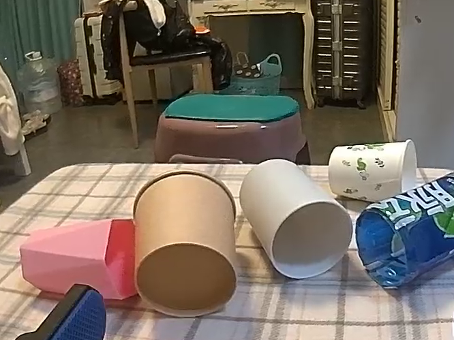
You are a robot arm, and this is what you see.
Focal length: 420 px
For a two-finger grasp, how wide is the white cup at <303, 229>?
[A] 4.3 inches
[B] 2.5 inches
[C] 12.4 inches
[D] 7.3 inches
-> [B] 2.5 inches
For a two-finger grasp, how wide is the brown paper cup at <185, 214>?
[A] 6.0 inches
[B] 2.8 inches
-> [B] 2.8 inches
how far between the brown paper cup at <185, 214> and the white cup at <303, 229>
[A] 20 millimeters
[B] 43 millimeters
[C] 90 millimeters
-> [C] 90 millimeters
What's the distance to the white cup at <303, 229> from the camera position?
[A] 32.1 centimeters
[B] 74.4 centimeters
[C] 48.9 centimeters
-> [A] 32.1 centimeters
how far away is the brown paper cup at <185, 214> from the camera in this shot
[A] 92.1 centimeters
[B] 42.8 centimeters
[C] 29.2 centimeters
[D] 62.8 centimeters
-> [C] 29.2 centimeters
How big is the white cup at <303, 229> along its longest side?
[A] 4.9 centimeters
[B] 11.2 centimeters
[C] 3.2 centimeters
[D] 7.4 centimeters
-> [B] 11.2 centimeters
